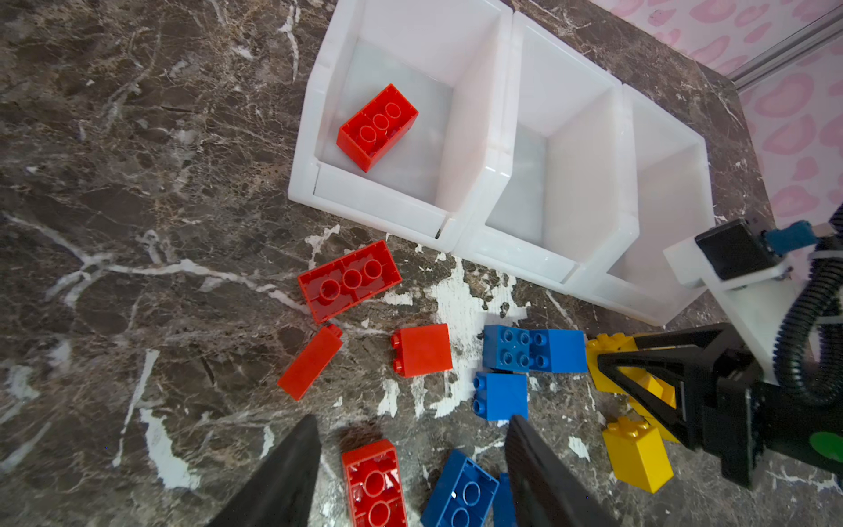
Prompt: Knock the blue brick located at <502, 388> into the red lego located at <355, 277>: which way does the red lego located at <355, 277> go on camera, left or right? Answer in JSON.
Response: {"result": "left"}

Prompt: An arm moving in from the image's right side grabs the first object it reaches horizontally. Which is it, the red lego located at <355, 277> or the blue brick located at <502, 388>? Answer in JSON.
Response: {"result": "the blue brick"}

